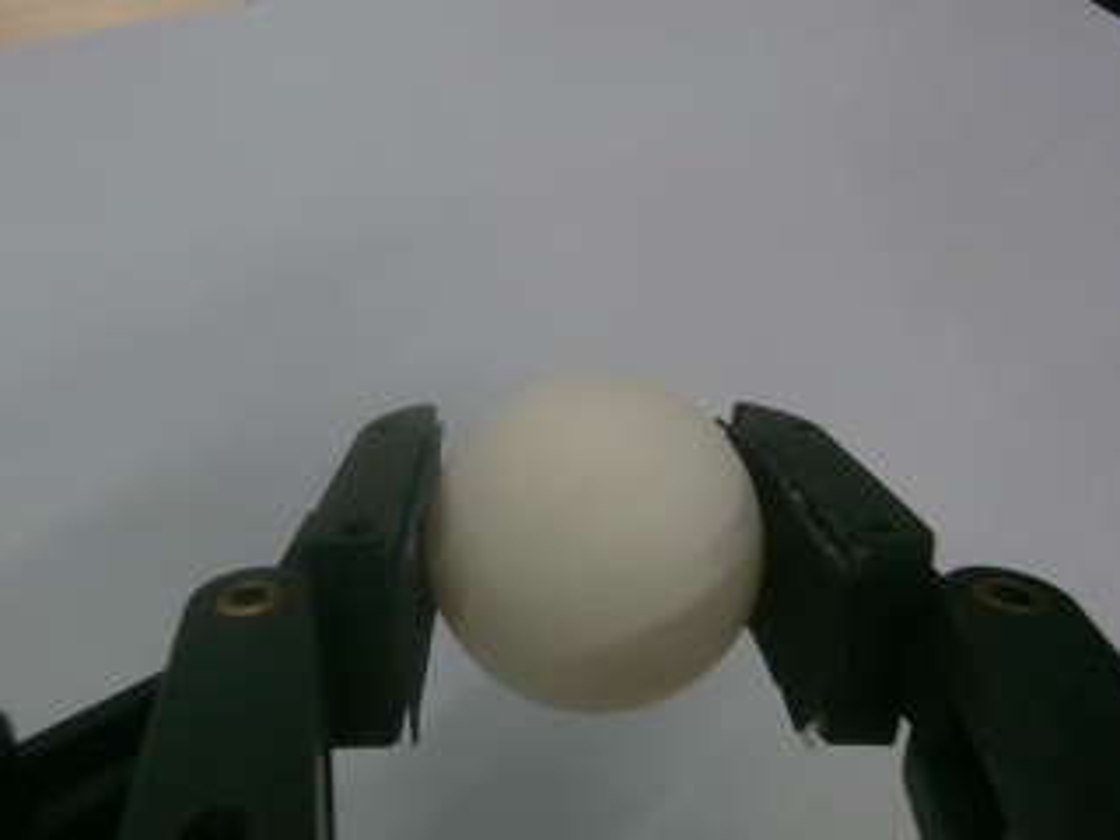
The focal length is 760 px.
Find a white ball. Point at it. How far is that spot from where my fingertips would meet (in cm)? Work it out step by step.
Where the fingertips would meet: pixel (580, 463), depth ≈ 11.2 cm
White ball: pixel (596, 523), depth ≈ 6.9 cm
Ahead = object depth - fingertip depth = 6.9 - 11.2 = -4.3 cm
Right of the fingertips ≈ -0.3 cm
Down from the fingertips ≈ 0.3 cm
Distance = √(ahead² + right² + down²) = √((-4.3)² + (-0.3)² + 0.3²) = 4.3 cm
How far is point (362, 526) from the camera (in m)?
0.073
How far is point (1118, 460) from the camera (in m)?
0.219
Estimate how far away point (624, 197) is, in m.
0.245
